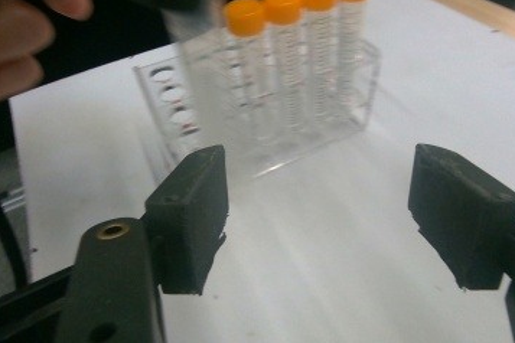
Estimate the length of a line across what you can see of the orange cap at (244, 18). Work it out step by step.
Physical size ~ 1.9 cm
Edges: (227, 18), (264, 18)
Size in the image = 264 - 227 = 37 px
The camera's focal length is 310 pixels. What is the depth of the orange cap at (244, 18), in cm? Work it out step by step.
Depth = focal length * physical size / size in the image = 310 * 1.9 / 37 = 15.9 cm
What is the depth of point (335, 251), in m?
0.202
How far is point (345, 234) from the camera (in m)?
0.210
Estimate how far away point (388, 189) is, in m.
0.231
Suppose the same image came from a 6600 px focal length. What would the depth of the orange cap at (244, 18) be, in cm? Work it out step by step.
Depth = focal length * physical size / size in the image = 6600 * 1.9 / 37 = 338.9 cm
